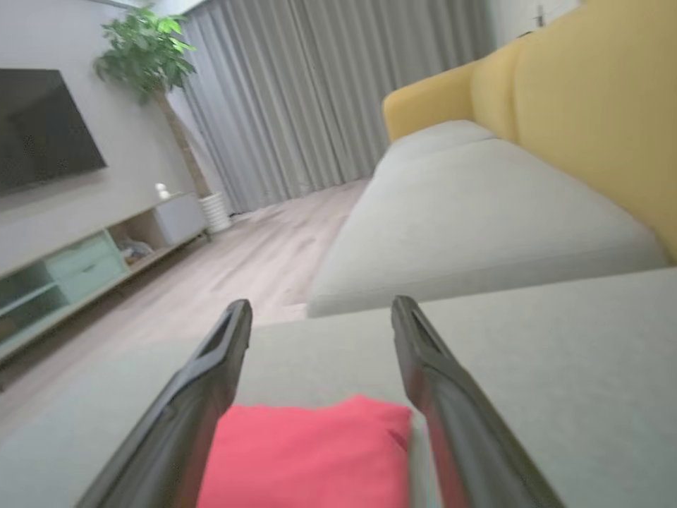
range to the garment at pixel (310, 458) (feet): 0.6
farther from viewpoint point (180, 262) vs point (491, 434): point (180, 262)
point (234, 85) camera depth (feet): 12.1
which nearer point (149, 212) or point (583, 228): point (583, 228)
